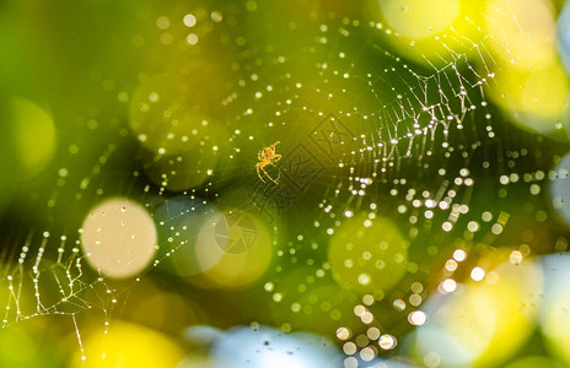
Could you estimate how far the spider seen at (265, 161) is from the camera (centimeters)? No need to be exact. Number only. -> 26
